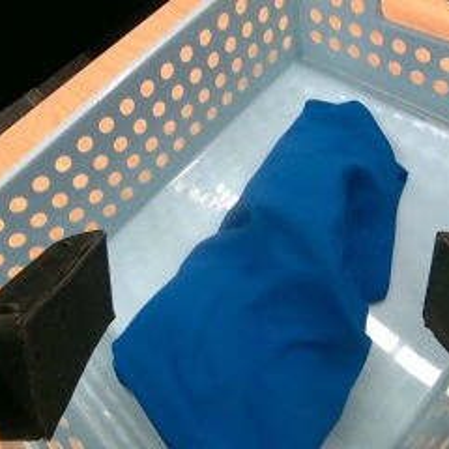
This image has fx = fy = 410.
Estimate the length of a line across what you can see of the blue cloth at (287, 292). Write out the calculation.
Actual size ≈ 9.4 cm
Edges: (215, 234), (365, 355)
Apparent size = √((365 - 215)² + (355 - 234)²) = 193 px
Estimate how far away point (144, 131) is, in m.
0.234
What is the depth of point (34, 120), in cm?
33.8
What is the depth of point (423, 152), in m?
0.241
